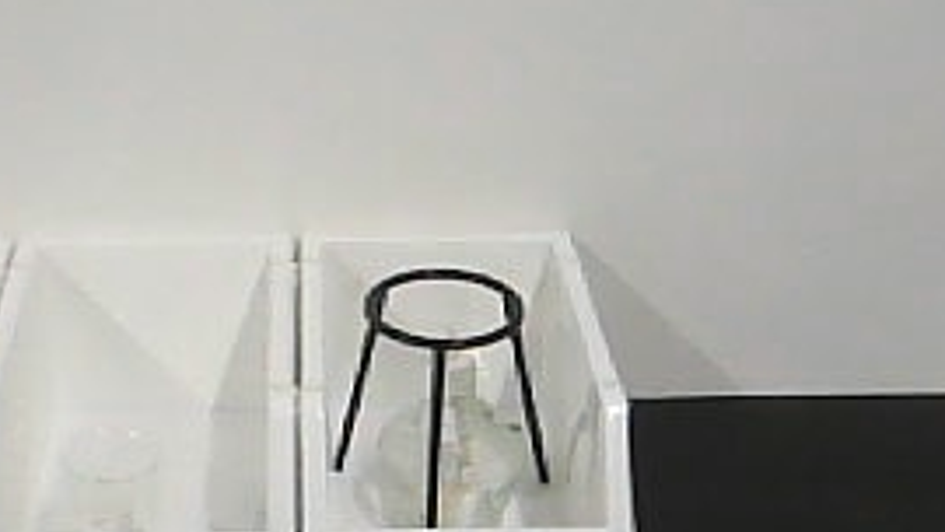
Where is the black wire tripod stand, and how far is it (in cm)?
(509, 330), 98.8 cm
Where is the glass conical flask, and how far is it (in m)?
(481, 474), 0.910 m
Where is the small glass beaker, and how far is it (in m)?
(113, 470), 0.942 m
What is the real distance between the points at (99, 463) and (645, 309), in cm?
32.6
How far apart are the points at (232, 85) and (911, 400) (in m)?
0.45
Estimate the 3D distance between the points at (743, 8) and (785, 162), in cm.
9.6
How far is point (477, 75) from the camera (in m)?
0.95
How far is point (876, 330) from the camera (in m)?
1.02
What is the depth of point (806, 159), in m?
0.97
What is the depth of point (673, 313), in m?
1.00
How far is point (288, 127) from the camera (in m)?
0.96
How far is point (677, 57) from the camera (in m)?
0.94
